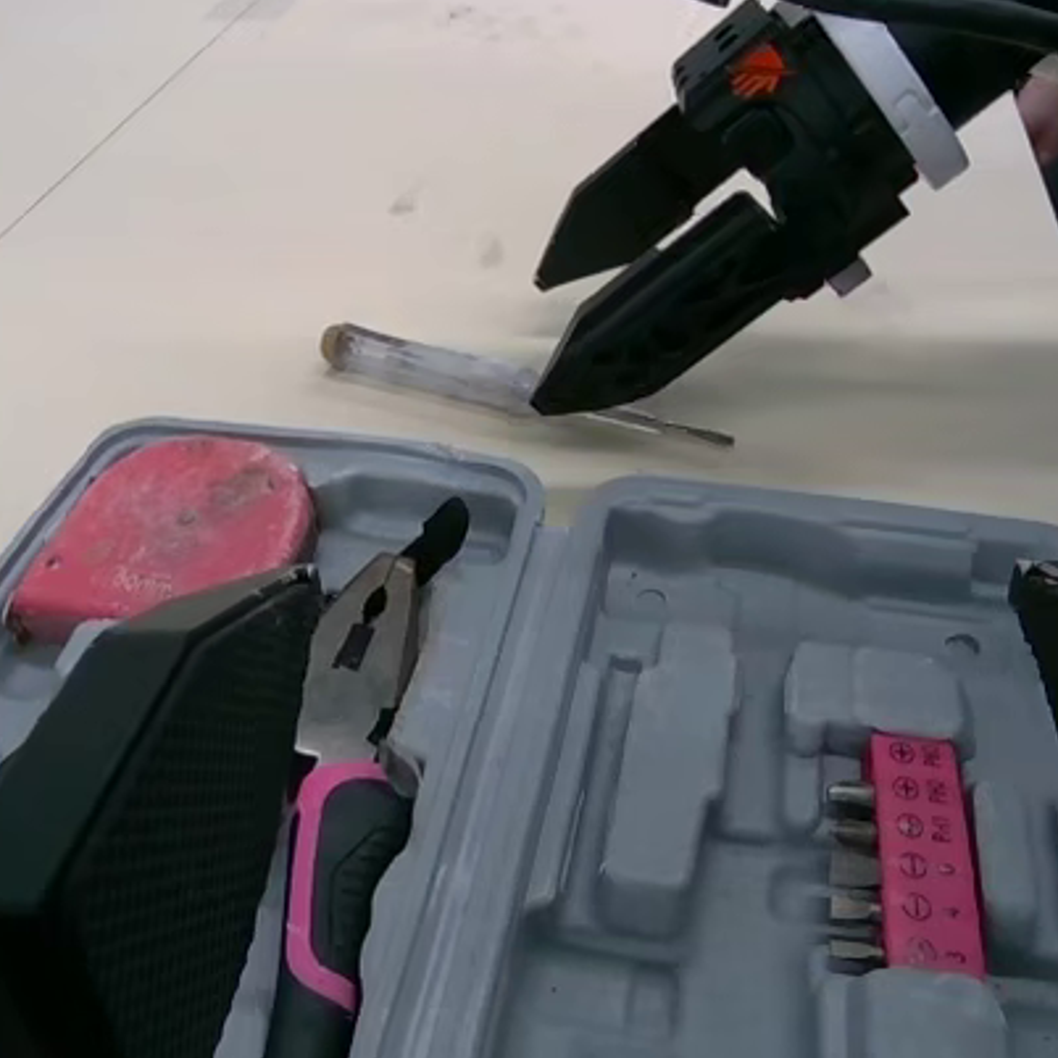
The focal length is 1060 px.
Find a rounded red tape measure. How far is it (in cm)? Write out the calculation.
Position in the image: (159, 525)
Edges: (26, 569), (303, 476)
Apparent span = sqrt((303 - 26)^2 + (569 - 476)^2) = 292 px
Real span: about 6.5 cm
Depth = focal length * real span / apparent span = 1060 * 6.5 / 292 = 23.6 cm
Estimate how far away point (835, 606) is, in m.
0.235
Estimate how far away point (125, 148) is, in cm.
44.9
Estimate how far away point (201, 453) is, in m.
0.262
